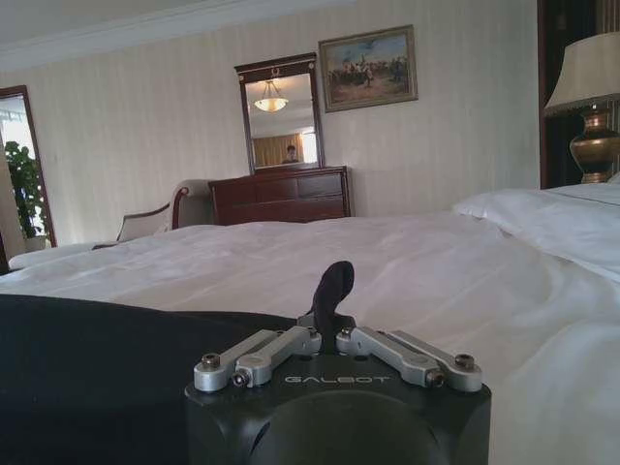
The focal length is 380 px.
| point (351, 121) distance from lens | 3.37 m |
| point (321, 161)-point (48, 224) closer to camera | point (321, 161) |
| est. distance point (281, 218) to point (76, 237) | 2.47 m |
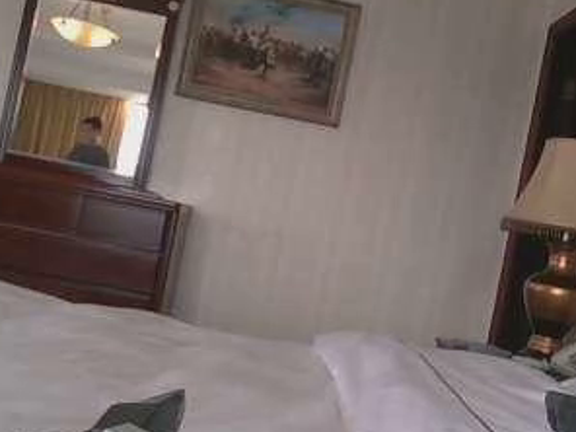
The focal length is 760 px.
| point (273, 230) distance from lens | 3.73 m |
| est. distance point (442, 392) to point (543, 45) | 3.09 m |
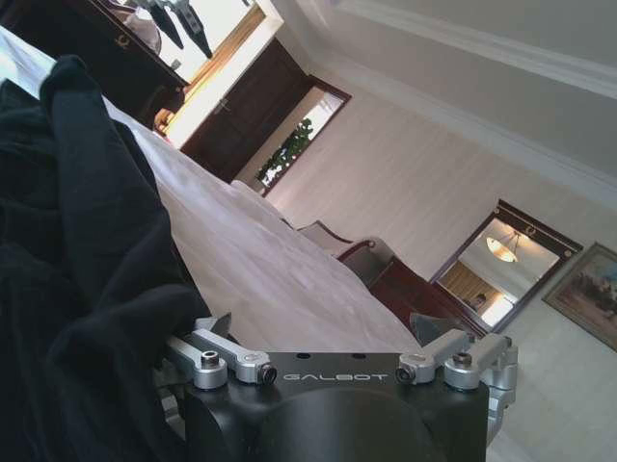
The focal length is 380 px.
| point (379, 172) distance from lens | 4.18 m |
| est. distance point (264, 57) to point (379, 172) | 2.16 m |
